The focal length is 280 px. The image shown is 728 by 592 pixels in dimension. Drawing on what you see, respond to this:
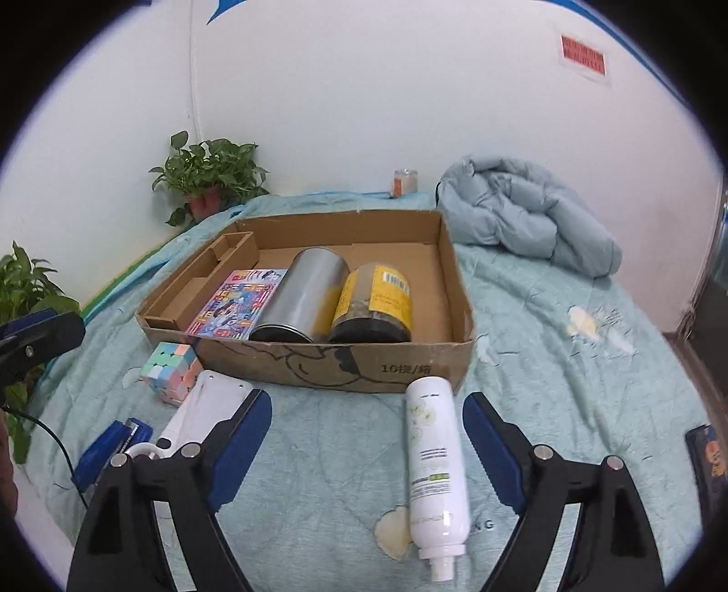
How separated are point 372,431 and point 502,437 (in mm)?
193

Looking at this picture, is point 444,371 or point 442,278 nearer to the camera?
point 444,371

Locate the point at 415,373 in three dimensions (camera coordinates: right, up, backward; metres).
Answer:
(0.046, -0.055, -0.259)

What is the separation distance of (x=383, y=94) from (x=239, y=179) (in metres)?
0.626

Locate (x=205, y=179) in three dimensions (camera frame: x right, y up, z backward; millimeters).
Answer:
(-540, 453, -741)

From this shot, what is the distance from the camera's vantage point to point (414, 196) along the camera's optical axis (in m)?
0.876

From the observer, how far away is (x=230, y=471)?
68 mm

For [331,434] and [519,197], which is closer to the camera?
[331,434]

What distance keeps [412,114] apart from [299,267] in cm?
85.0

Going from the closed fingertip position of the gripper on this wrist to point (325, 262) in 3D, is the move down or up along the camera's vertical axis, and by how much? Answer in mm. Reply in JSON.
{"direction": "up", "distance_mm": 103}

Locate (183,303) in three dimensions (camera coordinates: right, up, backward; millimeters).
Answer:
(-282, 18, -362)

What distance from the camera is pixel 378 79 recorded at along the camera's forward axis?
0.736 metres

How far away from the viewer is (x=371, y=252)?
519 millimetres

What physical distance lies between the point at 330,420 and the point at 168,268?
0.540m

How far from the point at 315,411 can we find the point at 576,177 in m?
1.284

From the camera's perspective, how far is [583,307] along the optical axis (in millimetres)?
378

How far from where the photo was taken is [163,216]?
2.748 ft

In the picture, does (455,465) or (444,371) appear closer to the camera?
(455,465)

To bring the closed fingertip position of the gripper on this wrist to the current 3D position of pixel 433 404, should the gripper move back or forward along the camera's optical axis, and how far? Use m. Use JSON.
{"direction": "forward", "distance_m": 0.096}

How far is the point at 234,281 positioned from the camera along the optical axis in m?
0.415

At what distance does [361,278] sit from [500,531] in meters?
0.281

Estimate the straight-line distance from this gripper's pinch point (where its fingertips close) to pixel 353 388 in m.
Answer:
0.161

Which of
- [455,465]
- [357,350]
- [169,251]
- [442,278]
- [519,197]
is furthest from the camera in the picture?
[169,251]

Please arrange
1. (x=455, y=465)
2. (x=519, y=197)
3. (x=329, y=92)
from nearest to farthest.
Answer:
1. (x=455, y=465)
2. (x=519, y=197)
3. (x=329, y=92)

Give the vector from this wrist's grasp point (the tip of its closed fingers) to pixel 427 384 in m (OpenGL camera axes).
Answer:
(0.053, -0.025, -0.113)

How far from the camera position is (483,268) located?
0.456 m

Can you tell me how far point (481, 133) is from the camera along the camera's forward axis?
81.2 cm
